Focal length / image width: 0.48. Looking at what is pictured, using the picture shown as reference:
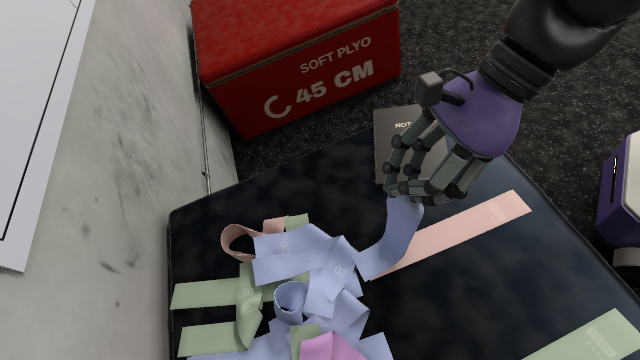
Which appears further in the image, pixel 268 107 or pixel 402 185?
pixel 268 107

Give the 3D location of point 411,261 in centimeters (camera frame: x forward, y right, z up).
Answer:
(56.5, 16.2, -14.5)

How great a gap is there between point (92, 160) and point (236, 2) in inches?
51.18

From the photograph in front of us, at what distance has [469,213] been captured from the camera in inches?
23.04

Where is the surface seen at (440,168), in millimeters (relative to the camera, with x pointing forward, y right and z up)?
(320, 121, 12)

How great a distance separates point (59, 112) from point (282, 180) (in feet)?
1.432

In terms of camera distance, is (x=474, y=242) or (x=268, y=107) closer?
(x=474, y=242)

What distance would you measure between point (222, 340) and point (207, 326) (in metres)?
0.043

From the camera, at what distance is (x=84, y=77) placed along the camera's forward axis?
0.707m

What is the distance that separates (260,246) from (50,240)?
12.74 inches

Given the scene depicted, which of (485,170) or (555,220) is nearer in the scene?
(555,220)

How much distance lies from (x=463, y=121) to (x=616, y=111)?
145.0 cm

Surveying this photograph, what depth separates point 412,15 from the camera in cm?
193.0

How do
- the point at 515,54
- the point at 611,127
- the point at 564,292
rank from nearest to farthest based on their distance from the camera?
1. the point at 515,54
2. the point at 564,292
3. the point at 611,127

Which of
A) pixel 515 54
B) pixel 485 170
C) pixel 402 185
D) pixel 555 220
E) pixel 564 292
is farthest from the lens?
pixel 485 170

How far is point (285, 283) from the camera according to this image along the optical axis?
1.859ft

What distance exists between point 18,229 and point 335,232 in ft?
1.579

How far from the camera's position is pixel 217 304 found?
2.002 feet

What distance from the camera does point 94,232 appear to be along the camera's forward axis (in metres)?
0.557

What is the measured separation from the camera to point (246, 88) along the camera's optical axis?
56.48 inches

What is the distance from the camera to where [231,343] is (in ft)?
1.848

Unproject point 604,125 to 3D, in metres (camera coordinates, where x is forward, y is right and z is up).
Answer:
(1.253, 1.119, 0.214)

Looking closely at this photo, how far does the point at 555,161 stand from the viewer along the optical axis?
1.223m
